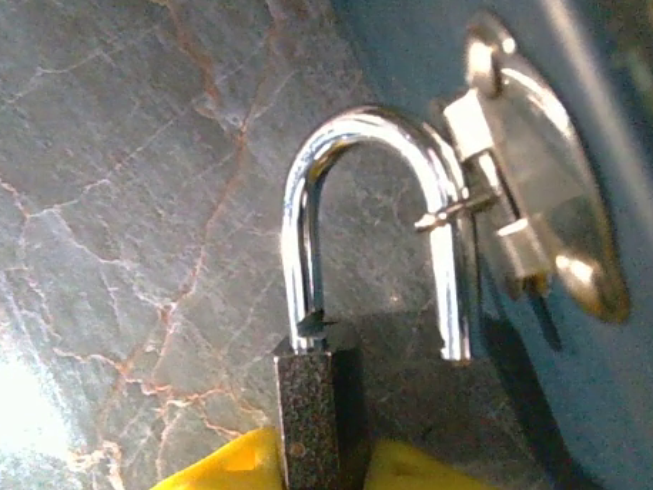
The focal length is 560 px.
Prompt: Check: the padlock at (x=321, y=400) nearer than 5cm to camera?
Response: Nope

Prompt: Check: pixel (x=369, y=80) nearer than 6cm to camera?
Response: Nope

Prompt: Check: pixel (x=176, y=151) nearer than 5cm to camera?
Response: Nope

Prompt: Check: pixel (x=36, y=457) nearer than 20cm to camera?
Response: Yep

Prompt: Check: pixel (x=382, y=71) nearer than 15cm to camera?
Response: Yep

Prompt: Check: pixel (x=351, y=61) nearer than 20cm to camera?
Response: Yep

